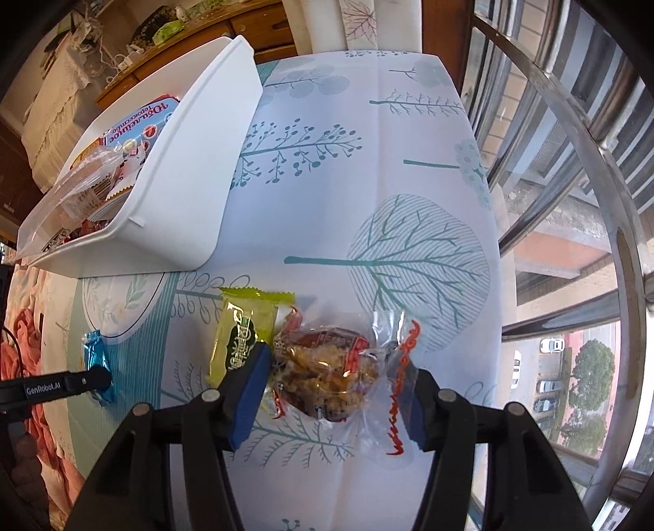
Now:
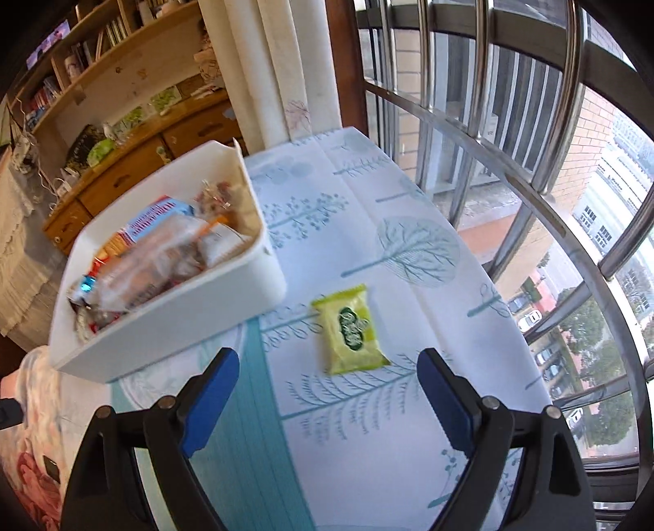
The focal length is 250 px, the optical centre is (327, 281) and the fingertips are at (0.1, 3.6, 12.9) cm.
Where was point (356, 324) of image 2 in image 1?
[248, 347]
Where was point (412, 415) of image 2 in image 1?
[270, 475]
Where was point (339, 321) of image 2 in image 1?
[232, 332]
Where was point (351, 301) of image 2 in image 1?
[260, 313]
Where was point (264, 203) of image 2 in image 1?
[263, 119]
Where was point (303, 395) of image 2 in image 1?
[183, 383]
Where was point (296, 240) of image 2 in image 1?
[264, 182]
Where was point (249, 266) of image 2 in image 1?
[118, 237]
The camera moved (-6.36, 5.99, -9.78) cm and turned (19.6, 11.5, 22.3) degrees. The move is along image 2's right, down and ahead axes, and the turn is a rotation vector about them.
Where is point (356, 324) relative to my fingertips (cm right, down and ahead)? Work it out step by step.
In image 1: (248, 347)
Lens distortion: small
With the camera's turn undone = (248, 347) rotated by (-19.6, -11.5, -22.3) degrees = (227, 509)
Shift in y = 509 - 324 = 185 px
Pixels from centre = 509 - 281 = 228 px
Depth = (focal length * move down - pixels from centre * move ahead) / shift = (250 * 5.99 - 228 * (-9.78)) / 185 = (1497.5 - (-2229.84)) / 185 = 3727.34 / 185 = 20.1 cm
Right of the camera = (x - centre x) * depth / focal length = (356 - 327) * 20.1 / 250 = 2.3 cm
Down from the camera = (y - centre y) * depth / focal length = (324 - 281) * 20.1 / 250 = 3.5 cm
Offset = (right, down, depth) - fingertips = (2.3, 3.5, 20.1) - (0.1, 3.6, 12.9) = (2.2, -0.1, 7.2) cm
Between the fingers? no
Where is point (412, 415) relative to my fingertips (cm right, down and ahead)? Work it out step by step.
In image 1: (270, 475)
Lens distortion: too large to triangulate
Estimated depth ~ 16.5 cm
Right of the camera ~ 6.5 cm
Down from the camera ~ 10.4 cm
Offset = (right, down, depth) - fingertips = (6.5, 10.4, 16.5) - (0.1, 3.6, 12.9) = (6.4, 6.8, 3.6) cm
Between the fingers? no
